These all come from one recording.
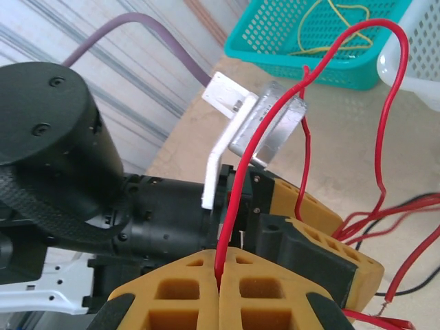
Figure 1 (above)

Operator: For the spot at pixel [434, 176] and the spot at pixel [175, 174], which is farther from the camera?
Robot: the spot at pixel [175, 174]
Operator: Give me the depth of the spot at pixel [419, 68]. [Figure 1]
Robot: 30.6 cm
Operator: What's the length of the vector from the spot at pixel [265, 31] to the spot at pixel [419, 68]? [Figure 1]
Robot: 27.3 cm
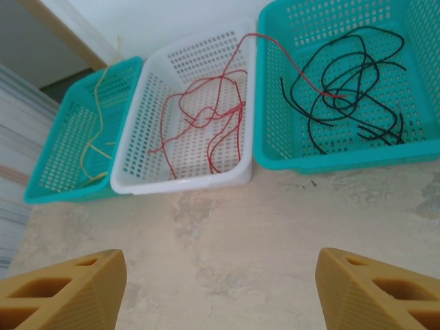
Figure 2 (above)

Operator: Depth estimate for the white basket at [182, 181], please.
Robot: 39.9 cm
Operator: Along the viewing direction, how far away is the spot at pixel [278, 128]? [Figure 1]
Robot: 14.0 cm
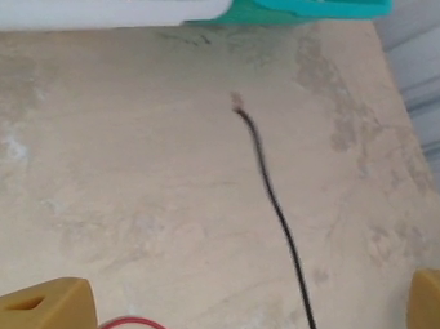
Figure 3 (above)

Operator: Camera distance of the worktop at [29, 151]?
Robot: 33.7 cm
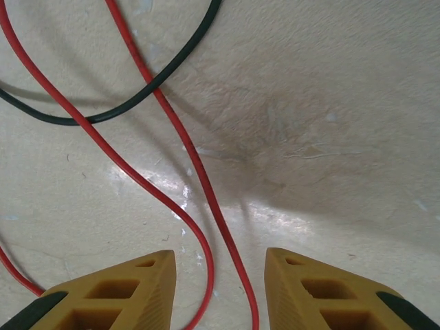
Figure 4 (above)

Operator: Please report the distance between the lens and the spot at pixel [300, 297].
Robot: 6.2 cm
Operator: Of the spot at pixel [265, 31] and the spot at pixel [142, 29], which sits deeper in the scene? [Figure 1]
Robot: the spot at pixel [142, 29]
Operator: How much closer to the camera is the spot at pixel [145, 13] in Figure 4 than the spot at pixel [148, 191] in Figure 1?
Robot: 6.4 cm
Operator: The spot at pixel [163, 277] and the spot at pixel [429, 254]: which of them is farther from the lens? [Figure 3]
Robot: the spot at pixel [429, 254]
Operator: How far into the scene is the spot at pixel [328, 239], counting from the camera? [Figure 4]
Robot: 11.4 cm
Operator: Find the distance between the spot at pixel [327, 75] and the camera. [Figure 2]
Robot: 49.5 cm
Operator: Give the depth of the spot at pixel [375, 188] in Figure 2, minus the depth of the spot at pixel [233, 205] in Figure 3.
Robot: -7.1 cm
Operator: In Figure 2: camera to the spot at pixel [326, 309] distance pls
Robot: 8.8 cm
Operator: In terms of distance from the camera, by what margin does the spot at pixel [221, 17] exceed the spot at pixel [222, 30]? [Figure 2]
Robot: 10.0 cm
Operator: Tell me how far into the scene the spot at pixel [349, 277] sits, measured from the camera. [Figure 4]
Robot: 7.1 cm
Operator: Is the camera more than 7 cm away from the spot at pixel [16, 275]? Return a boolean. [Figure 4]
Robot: true
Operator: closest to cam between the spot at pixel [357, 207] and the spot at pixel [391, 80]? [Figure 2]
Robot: the spot at pixel [357, 207]
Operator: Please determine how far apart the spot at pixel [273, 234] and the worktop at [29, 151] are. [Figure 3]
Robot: 23.2 cm
